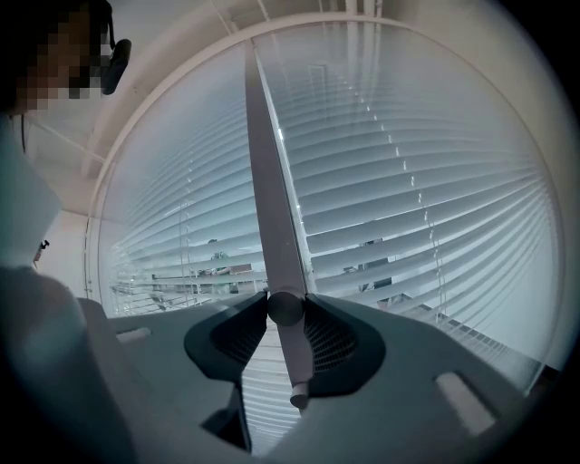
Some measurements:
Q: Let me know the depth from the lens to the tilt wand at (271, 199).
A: Roughly 11.4 cm
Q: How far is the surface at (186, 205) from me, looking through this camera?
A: Roughly 22.6 cm
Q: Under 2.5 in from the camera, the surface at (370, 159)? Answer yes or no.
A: No
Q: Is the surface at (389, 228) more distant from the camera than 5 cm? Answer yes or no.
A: Yes
